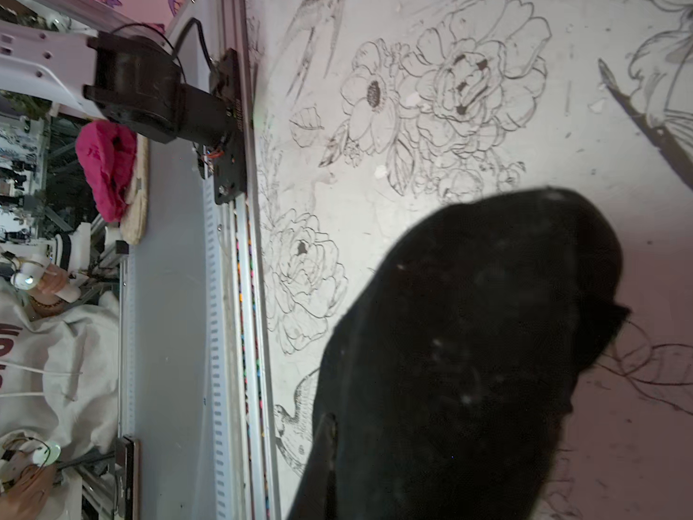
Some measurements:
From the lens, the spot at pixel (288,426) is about 34cm away.
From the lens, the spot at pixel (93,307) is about 90cm away.
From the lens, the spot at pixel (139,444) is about 62cm away.
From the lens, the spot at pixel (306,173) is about 33cm away.
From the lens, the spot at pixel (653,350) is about 16cm away.
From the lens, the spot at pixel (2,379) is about 76cm away.
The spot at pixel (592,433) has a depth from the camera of 17cm.
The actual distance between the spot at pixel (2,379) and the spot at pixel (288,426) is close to 87cm.
